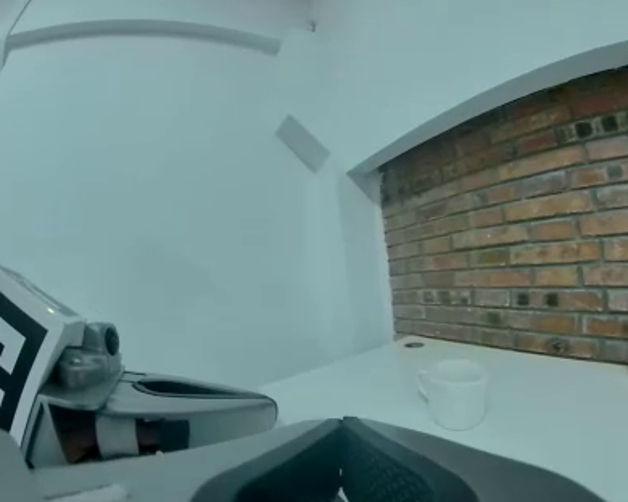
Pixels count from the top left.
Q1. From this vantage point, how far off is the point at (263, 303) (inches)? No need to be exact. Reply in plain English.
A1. In camera coordinates, the point at (263, 303) has a depth of 33 inches.

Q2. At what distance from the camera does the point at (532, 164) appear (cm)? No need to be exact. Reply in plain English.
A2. The z-distance from the camera to the point at (532, 164) is 49 centimetres.

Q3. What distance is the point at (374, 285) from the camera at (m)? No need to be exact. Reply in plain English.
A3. Seen from the camera, the point at (374, 285) lies at a depth of 0.92 metres.

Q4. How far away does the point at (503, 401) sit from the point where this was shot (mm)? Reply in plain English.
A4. Relative to the camera, the point at (503, 401) sits at a depth of 298 millimetres.

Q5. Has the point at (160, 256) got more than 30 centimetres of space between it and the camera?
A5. Yes.

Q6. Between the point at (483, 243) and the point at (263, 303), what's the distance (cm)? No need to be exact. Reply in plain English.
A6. Going straight from the point at (483, 243) to the point at (263, 303) covers 74 centimetres.

